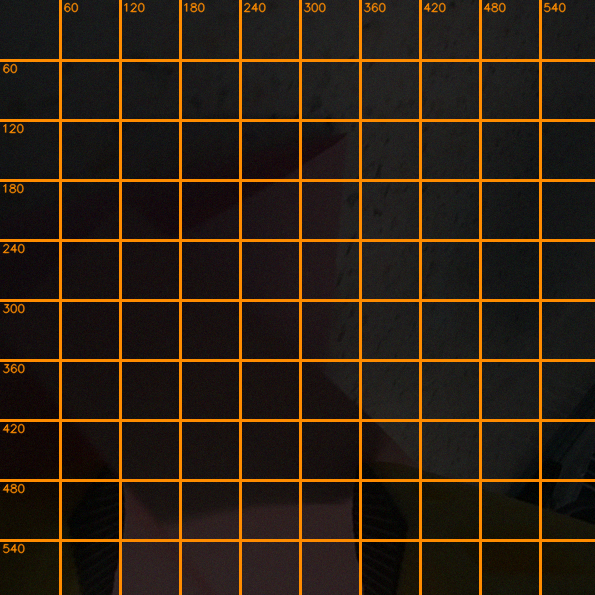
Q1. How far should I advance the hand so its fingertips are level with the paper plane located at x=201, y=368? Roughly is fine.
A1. 0.01m

